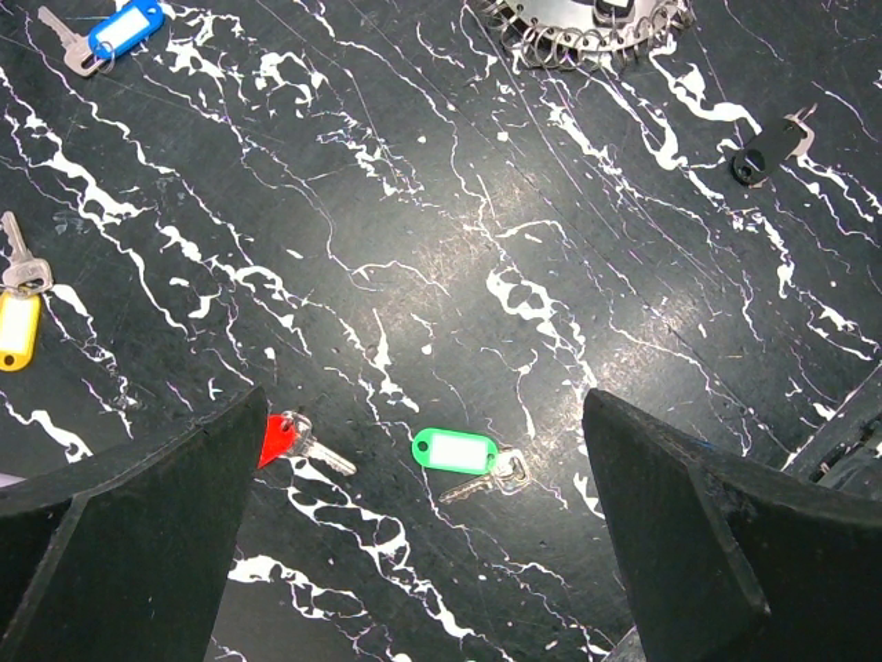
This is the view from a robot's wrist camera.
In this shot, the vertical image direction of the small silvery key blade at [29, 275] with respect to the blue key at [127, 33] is down.
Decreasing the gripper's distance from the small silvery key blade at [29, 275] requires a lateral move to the left.
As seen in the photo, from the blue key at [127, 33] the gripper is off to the right.
